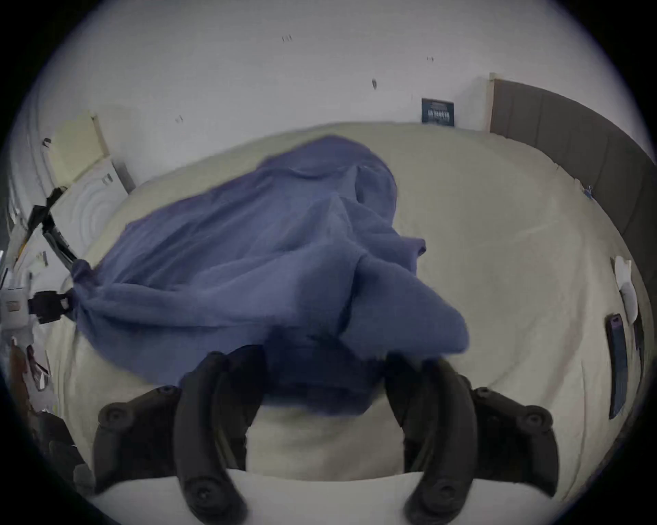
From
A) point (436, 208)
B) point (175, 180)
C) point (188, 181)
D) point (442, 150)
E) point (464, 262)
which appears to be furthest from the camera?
point (175, 180)

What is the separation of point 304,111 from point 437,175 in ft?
2.445

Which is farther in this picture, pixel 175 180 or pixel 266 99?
pixel 266 99

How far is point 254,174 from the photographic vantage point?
10.59 inches

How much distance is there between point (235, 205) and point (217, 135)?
86.8 centimetres

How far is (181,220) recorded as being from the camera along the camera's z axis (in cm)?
23.7

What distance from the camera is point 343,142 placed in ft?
1.021

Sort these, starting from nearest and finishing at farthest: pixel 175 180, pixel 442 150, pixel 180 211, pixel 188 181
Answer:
pixel 180 211 < pixel 442 150 < pixel 188 181 < pixel 175 180

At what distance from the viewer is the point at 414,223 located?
185mm

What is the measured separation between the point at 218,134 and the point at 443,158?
3.235 feet

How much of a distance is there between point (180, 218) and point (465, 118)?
1196 mm

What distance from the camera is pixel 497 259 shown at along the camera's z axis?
141mm

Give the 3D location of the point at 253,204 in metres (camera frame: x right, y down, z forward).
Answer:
(-0.097, -0.075, 0.233)

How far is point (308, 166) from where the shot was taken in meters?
0.268

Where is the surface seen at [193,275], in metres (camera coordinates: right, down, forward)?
(-0.192, 0.018, 0.233)

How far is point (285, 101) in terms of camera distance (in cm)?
65.0

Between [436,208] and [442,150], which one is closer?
[436,208]

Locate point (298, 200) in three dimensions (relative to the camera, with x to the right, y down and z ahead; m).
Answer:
(-0.037, -0.077, 0.228)

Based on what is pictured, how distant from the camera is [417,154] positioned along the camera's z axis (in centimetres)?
32.2

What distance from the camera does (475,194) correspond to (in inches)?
8.36

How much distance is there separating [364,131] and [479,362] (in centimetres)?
63.3

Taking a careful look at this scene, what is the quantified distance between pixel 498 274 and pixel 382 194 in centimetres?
15.2

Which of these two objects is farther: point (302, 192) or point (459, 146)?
point (459, 146)
